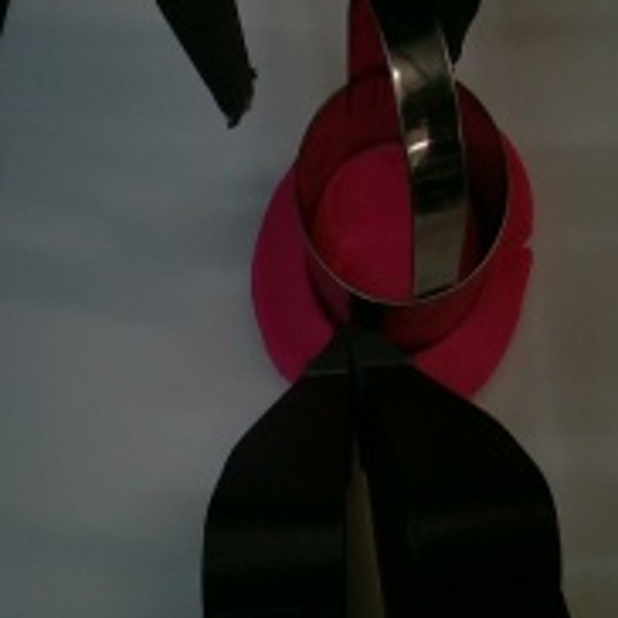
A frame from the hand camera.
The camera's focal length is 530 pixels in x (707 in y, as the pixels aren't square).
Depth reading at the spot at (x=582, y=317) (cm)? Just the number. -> 16.1
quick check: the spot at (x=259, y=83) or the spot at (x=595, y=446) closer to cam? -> spot at (x=595, y=446)
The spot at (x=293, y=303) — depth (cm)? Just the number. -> 14.9
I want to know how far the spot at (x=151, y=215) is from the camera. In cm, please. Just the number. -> 18.7
